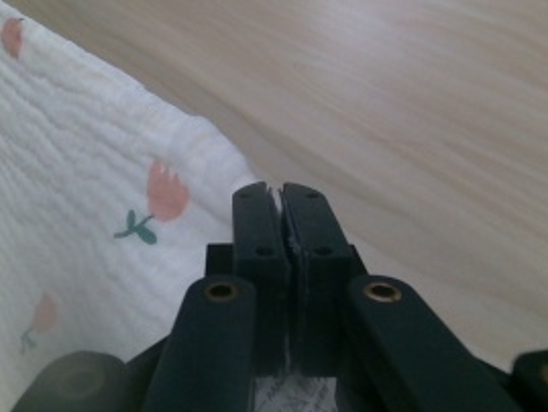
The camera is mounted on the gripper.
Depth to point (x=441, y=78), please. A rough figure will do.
approximately 0.25 metres
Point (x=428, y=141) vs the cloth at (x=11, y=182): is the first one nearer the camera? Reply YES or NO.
NO
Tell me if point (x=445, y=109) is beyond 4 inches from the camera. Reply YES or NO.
YES
